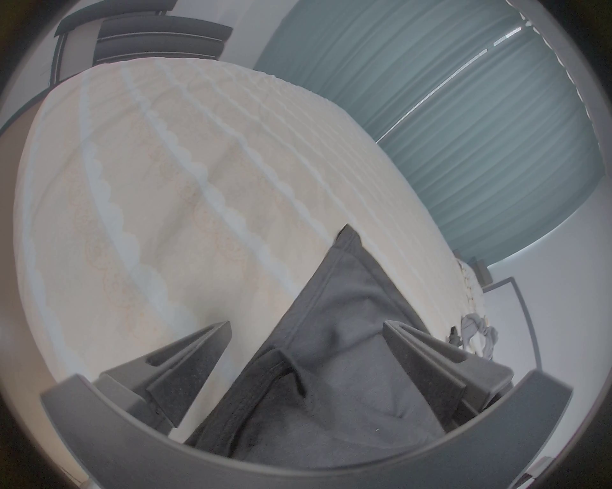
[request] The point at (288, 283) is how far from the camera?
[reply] Looks like 0.137 m.
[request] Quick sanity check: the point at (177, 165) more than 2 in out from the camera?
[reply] yes
